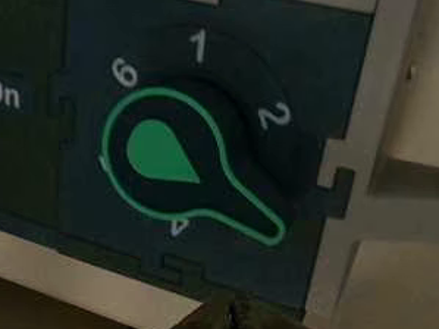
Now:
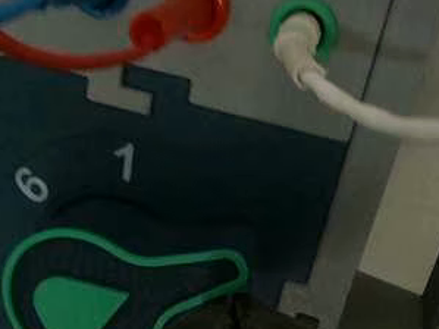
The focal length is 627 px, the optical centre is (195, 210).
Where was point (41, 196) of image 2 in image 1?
[132, 81]
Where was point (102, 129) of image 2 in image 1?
[180, 20]
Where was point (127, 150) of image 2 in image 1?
[199, 36]
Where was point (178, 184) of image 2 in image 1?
[240, 61]
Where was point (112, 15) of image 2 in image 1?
out of view
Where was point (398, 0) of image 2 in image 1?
out of view
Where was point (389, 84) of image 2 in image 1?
out of view
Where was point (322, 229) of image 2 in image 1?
[355, 90]
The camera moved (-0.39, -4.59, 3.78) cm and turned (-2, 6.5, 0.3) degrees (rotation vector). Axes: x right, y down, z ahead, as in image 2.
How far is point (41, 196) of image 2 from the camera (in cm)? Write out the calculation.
Match in image 1: (132, 81)
Lens distortion: small
Without the rotation = (132, 81) rotated by (2, -6.5, -0.3) degrees = (57, 56)
Shift in y = 56 - 196 = -140 px
Pixels from centre = 56 - 210 = -154 px
Depth = (focal length * move down - pixels from centre * move ahead) / shift = (627 * (-4.59) - (-154) * 3.78) / (-140) = (-2877.93 - (-582.12)) / (-140) = -2295.81 / (-140) = 16.4 cm
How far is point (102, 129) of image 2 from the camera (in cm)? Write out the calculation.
Match in image 1: (180, 20)
Lens distortion: small
Without the rotation = (180, 20) rotated by (2, -6.5, -0.3) degrees = (107, -6)
Shift in y = -6 - 129 = -135 px
Pixels from centre = -6 - 210 = -216 px
Depth = (focal length * move down - pixels from centre * move ahead) / shift = (627 * (-4.59) - (-216) * 3.78) / (-135) = (-2877.93 - (-816.48)) / (-135) = -2061.45 / (-135) = 15.3 cm
